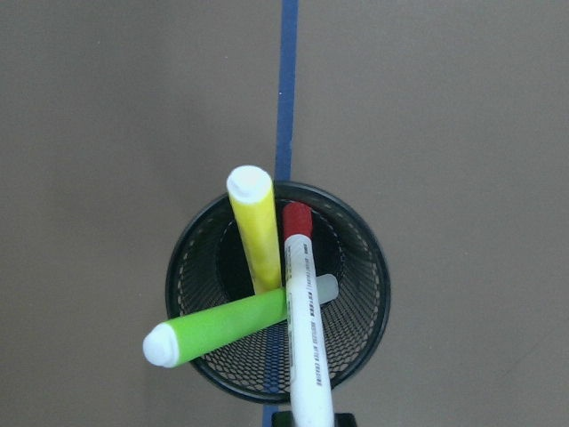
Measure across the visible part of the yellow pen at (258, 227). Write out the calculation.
Real size ≈ 1.5 cm
Edge pixels: (239, 232), (276, 224)
Size in pixels = √((276 − 239)² + (232 − 224)²) = 38 px
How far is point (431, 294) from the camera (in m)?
0.266
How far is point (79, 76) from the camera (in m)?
0.260
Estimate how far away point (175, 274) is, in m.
0.174
